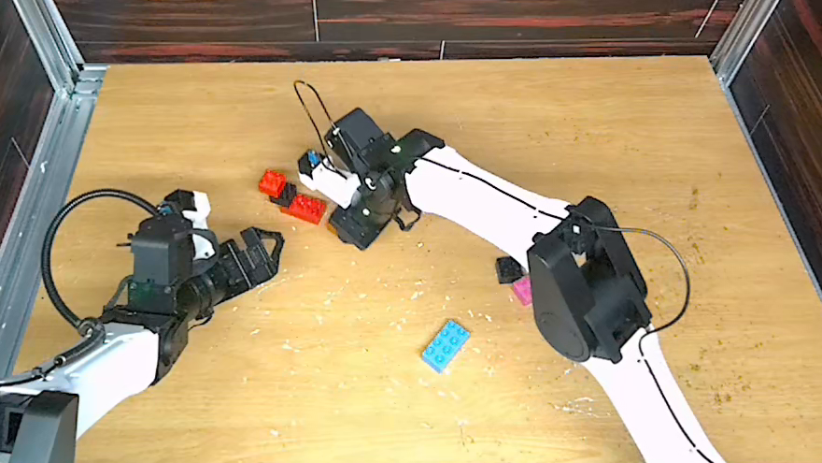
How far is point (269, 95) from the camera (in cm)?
120.1
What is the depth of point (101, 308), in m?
0.71
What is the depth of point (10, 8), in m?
1.10
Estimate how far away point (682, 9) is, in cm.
117.3
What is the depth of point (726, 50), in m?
1.20
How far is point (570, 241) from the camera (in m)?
0.65
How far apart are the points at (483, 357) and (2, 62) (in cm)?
83.9
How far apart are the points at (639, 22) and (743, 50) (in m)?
0.19
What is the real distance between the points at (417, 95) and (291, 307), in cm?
44.2
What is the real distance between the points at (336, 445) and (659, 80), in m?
0.83
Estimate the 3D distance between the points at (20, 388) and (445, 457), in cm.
53.0
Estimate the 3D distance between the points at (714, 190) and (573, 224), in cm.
56.5
